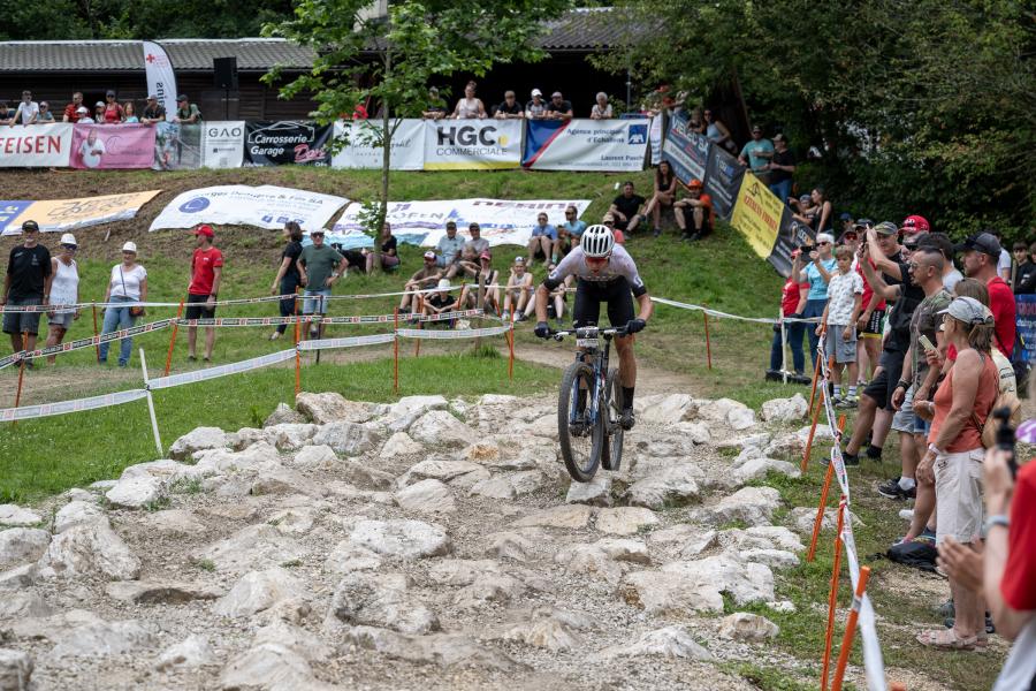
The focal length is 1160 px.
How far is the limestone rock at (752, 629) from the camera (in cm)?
624.6
